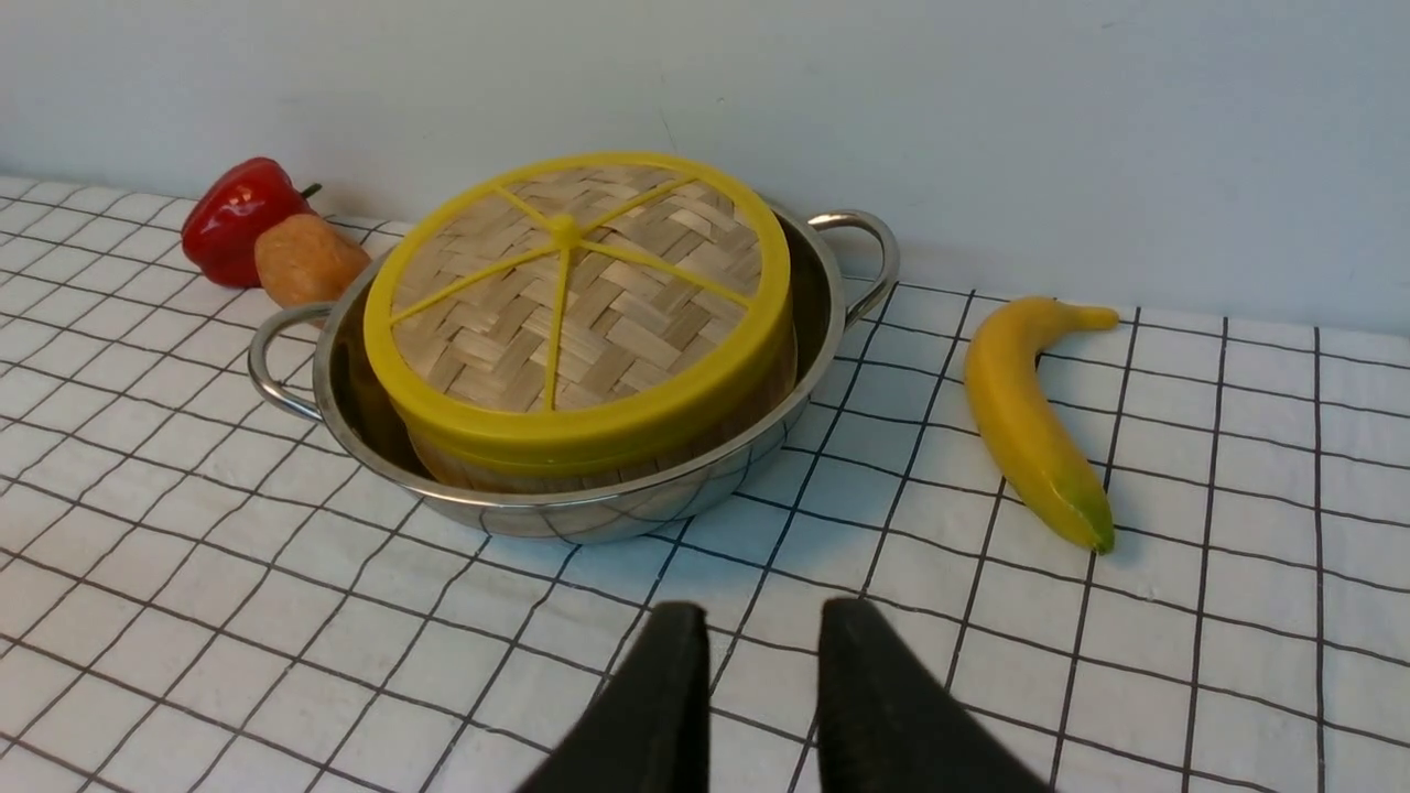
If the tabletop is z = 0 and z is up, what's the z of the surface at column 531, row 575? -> 0.0 in
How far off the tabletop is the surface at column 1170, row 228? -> 2.0 in
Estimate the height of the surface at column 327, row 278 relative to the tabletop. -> 1.9 in
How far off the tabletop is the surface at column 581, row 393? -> 3.4 in
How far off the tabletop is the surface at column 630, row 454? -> 2.6 in
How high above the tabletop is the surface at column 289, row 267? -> 2.0 in
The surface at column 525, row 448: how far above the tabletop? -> 3.1 in
